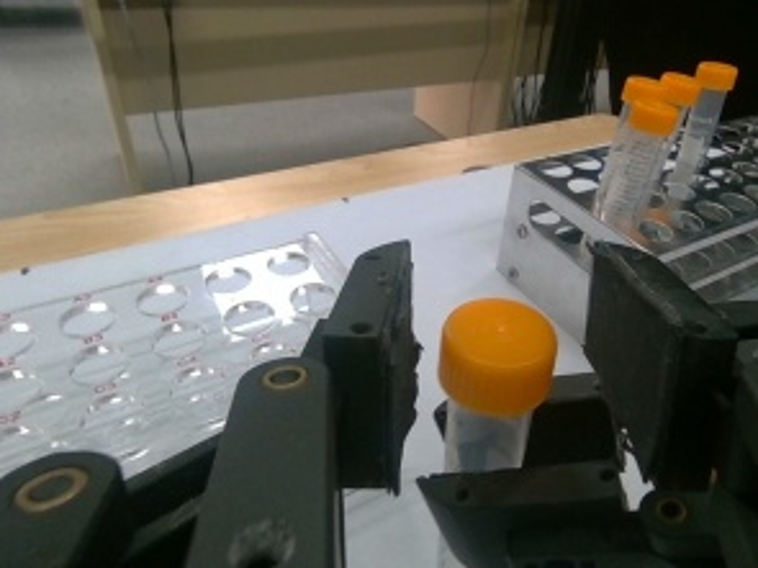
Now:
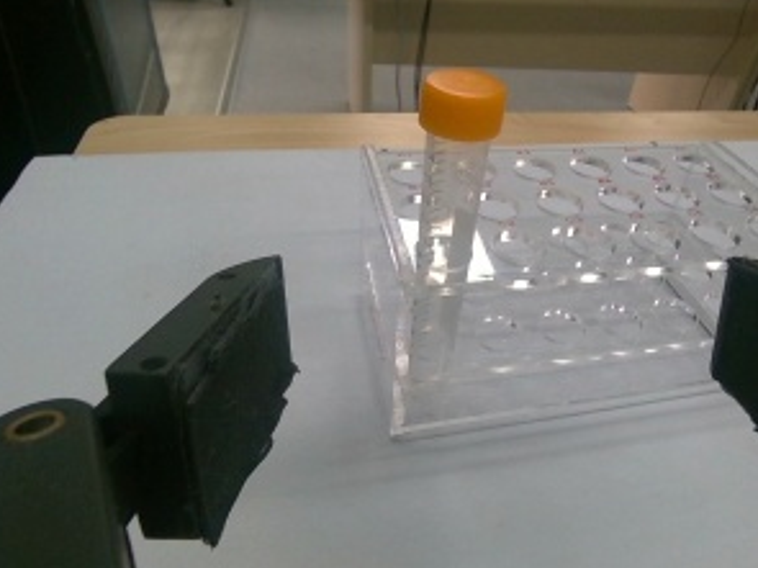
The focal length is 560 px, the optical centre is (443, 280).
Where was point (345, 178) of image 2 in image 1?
out of view
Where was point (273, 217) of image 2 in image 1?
out of view
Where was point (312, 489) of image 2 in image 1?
out of view
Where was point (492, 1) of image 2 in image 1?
[243, 35]
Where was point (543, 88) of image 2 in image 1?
[330, 110]
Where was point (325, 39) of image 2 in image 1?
[80, 87]
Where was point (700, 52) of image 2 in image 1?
[460, 62]
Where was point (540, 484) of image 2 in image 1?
out of view
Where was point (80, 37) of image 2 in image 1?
out of view
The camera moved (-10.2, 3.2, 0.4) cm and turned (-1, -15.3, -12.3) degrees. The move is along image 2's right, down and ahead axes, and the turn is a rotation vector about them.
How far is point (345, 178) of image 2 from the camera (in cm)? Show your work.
Same point in image 1: out of view, so can't triangulate
Depth ≈ 32.9 cm
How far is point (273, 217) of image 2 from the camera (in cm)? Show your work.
Same point in image 1: out of view, so can't triangulate
Depth ≈ 29.3 cm
